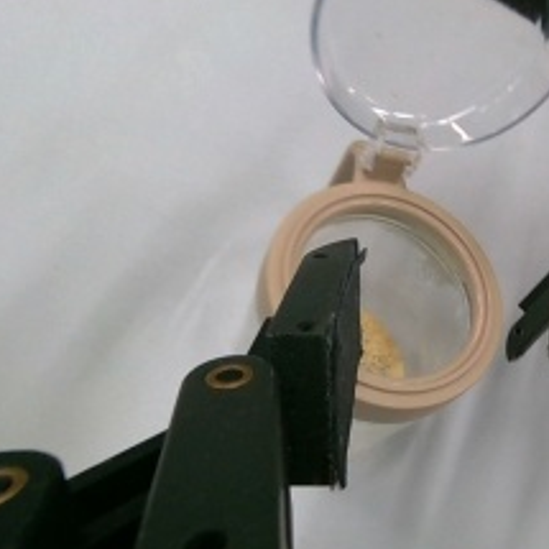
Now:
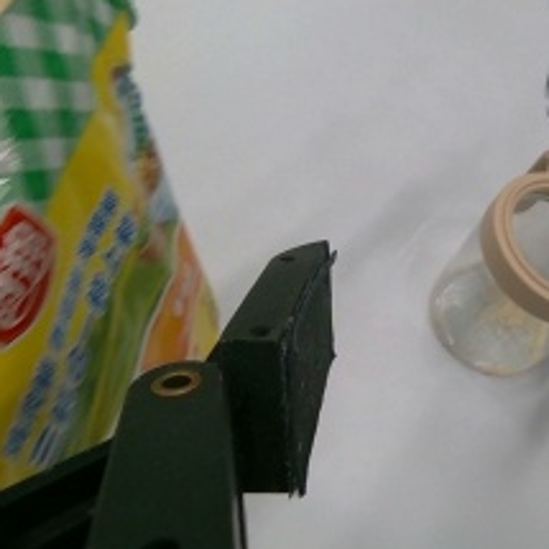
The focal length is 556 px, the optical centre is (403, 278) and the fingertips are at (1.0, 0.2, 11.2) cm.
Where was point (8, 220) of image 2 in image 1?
out of view
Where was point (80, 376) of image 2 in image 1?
out of view
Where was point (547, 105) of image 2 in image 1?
[323, 83]
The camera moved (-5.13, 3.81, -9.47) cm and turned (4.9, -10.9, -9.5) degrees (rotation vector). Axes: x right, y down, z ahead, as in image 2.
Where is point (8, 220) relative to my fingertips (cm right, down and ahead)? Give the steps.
In image 1: out of view, so can't triangulate
Estimated depth ≈ 10.1 cm
Right of the camera = (x - centre x) · depth / focal length = (8 - 403) · 10.1 / 556 = -7.2 cm
Down from the camera = (y - centre y) · depth / focal length = (220 - 278) · 10.1 / 556 = -1.1 cm
From the fingertips = (right, down, depth) - fingertips = (-7.2, -1.1, 10.1) - (1.0, 0.2, 11.2) = (-8.2, -1.3, -1.1) cm
If I closed now, would that point be between the fingertips? no
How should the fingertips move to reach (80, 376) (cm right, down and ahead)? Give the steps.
In image 1: out of view, so can't triangulate
Estimated depth ≈ 12.6 cm
Right of the camera = (x - centre x) · depth / focal length = (80 - 403) · 12.6 / 556 = -7.3 cm
Down from the camera = (y - centre y) · depth / focal length = (376 - 278) · 12.6 / 556 = 2.2 cm
From the fingertips = (right, down, depth) - fingertips = (-7.3, 2.2, 12.6) - (1.0, 0.2, 11.2) = (-8.3, 2.0, 1.4) cm
If I closed now, would that point be between the fingertips? no
